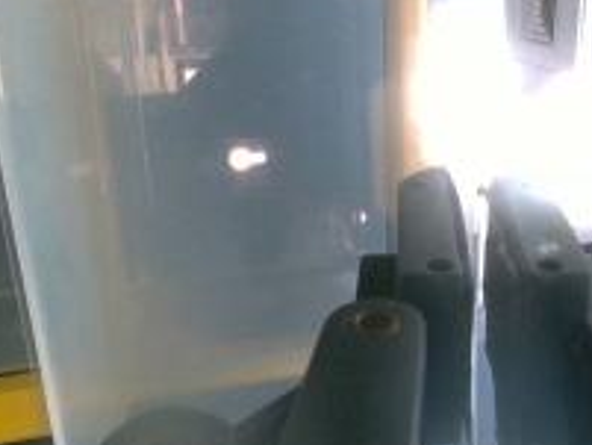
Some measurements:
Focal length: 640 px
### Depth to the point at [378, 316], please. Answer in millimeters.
74 mm

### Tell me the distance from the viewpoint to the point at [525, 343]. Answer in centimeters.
7.6 cm

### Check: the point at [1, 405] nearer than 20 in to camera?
yes

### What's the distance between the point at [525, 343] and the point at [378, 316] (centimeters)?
1.9 cm

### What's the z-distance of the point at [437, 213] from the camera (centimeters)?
9.3 cm

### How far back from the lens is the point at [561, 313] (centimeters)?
7.4 cm

